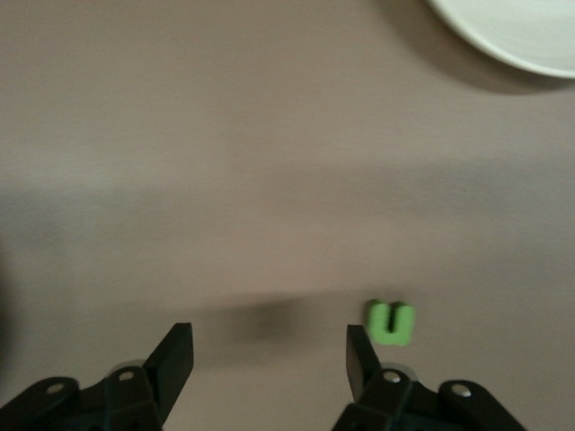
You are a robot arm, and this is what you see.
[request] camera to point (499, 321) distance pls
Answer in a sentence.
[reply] Point (499, 321) sits 8.0 in from the camera.
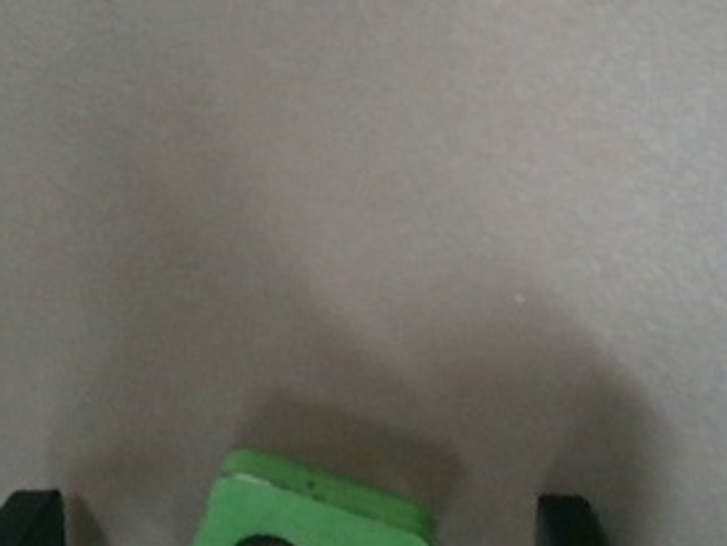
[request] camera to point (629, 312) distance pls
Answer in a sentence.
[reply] Point (629, 312) sits 5.5 in from the camera.
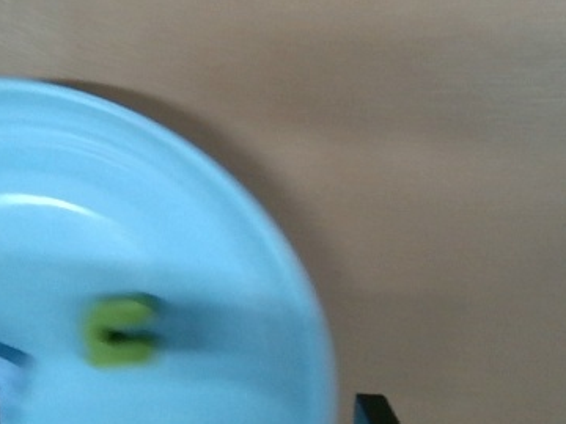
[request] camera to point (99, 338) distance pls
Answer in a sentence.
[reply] Point (99, 338) sits 7.7 in from the camera.
